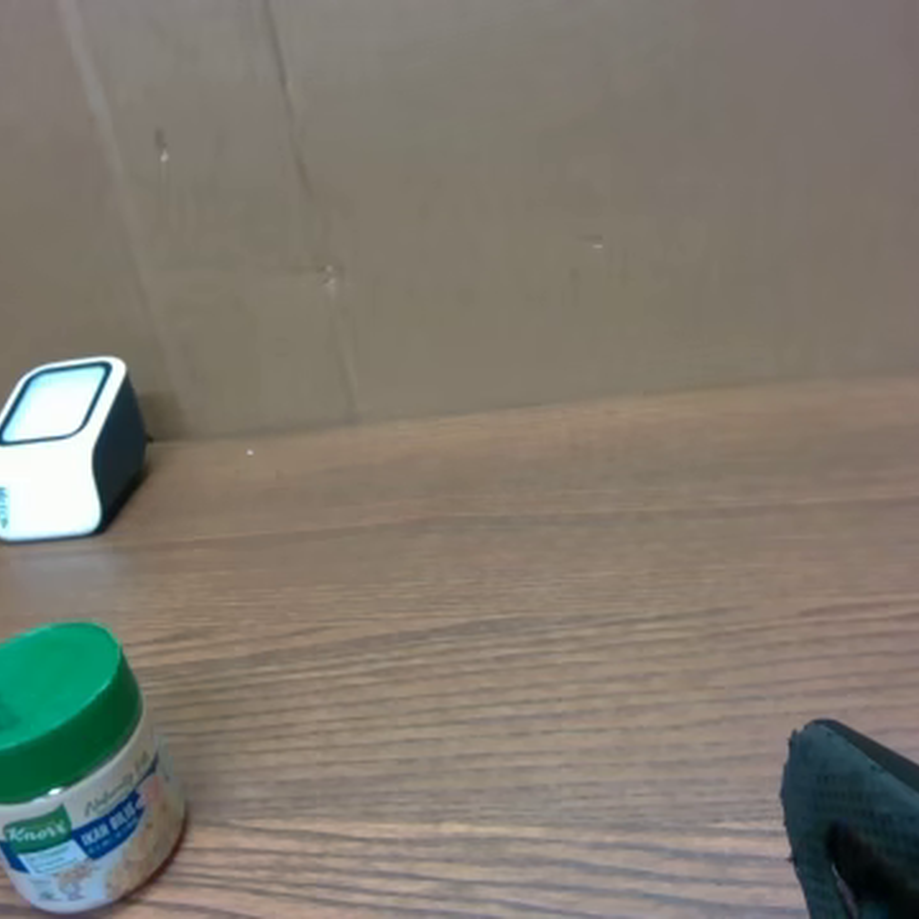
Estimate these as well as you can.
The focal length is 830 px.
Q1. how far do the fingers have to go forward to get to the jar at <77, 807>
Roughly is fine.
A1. 13 centimetres.

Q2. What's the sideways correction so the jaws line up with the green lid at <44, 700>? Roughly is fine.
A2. Left: 12 centimetres.

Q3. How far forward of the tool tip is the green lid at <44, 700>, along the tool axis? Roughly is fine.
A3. 15 centimetres.

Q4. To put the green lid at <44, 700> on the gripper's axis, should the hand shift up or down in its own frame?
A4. Down.

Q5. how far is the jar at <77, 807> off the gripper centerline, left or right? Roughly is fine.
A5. Left: 11 centimetres.

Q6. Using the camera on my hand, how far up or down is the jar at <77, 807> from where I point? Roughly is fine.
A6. Down: 15 centimetres.

